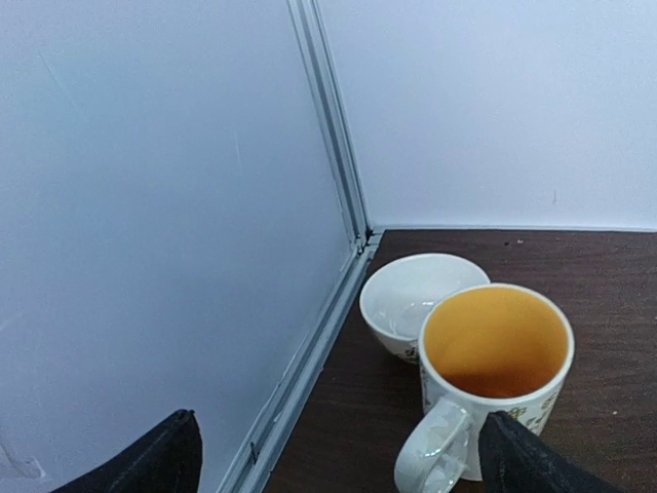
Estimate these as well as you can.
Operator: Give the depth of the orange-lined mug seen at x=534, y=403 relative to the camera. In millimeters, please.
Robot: 137 millimetres.
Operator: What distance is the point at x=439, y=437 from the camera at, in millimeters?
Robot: 143 millimetres.
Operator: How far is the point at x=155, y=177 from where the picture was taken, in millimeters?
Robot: 224 millimetres.
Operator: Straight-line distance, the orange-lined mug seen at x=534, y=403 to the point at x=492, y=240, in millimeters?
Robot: 340 millimetres.
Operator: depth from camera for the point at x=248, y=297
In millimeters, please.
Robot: 328 millimetres.
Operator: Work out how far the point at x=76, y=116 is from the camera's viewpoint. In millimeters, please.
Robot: 159 millimetres.
